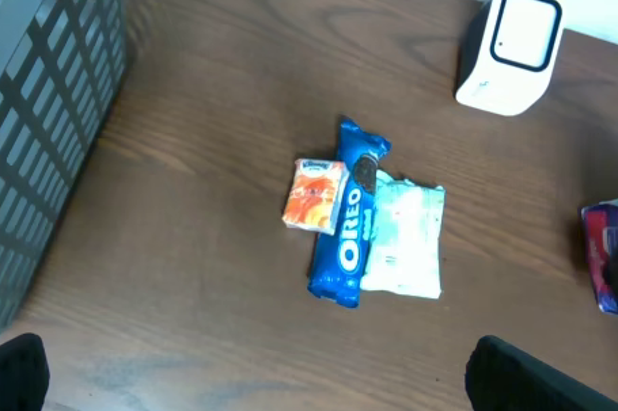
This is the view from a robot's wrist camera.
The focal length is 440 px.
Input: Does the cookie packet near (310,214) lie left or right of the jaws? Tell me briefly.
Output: Right, as far as I can tell.
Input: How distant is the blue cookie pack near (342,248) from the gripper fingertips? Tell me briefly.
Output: 0.355 m, roughly.
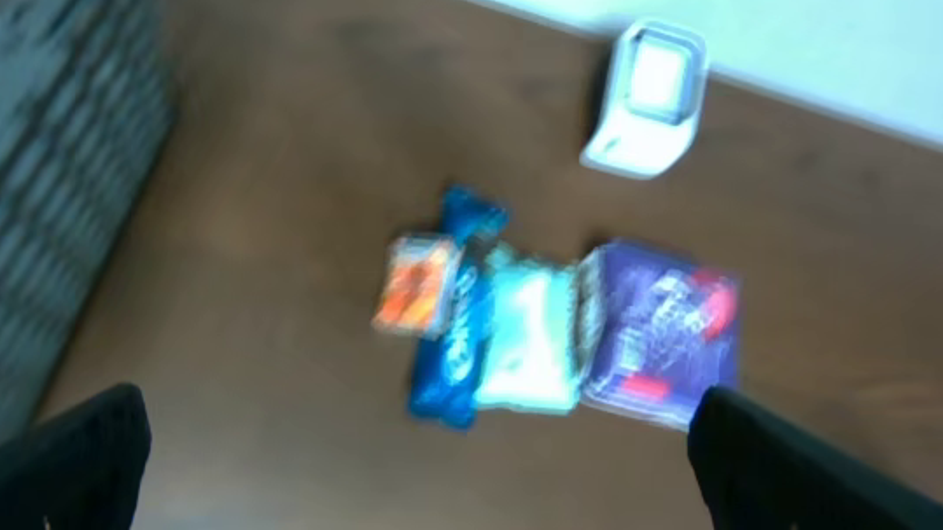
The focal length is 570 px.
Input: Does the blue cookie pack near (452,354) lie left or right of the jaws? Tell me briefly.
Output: Right, as far as I can tell.
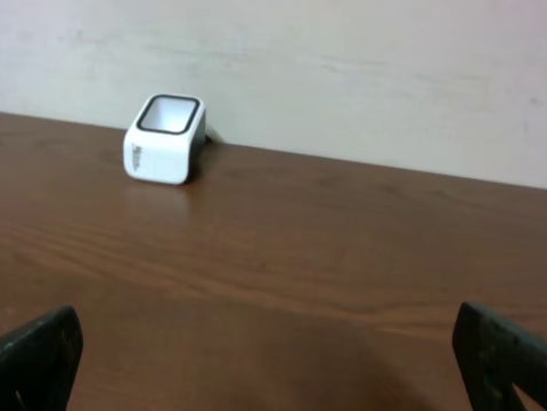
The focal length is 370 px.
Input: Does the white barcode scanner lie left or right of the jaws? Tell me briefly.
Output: Left, as far as I can tell.
